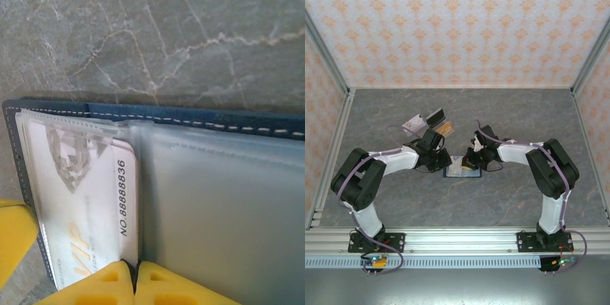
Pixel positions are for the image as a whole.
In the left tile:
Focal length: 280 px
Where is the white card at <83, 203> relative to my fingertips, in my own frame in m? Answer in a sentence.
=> My fingers reach the white card at <83, 203> once I move 0.02 m left, 0.02 m up and 0.02 m forward.
